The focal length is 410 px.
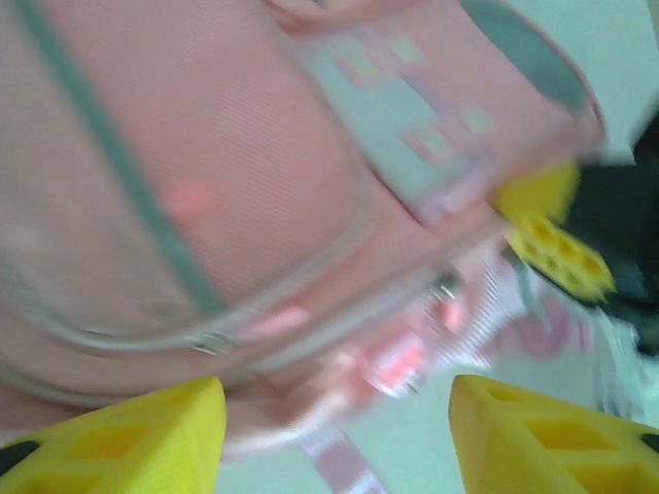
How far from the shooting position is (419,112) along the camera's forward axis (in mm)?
222

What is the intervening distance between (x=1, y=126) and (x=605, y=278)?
253 mm

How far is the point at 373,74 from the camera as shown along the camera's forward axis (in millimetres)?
225

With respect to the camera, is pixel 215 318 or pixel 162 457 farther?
pixel 215 318

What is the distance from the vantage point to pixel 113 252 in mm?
155

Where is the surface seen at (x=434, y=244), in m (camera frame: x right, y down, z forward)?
(0.051, 0.000, 0.201)

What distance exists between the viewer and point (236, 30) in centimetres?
19.5

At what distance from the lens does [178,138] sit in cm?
17.1

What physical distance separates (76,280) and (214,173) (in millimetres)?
67

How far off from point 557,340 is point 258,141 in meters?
0.316

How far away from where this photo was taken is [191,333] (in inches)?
6.13

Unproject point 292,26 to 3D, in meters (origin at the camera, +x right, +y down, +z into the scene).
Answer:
(-0.022, -0.125, 0.231)

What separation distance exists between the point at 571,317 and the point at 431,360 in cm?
22.2

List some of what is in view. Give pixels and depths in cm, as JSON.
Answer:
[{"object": "backpack", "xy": [237, 175], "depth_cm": 17.4}]

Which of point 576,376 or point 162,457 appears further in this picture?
point 576,376

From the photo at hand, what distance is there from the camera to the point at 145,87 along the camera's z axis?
173mm

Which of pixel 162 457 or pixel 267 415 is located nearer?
pixel 162 457

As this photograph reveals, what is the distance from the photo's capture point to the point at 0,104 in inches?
6.13
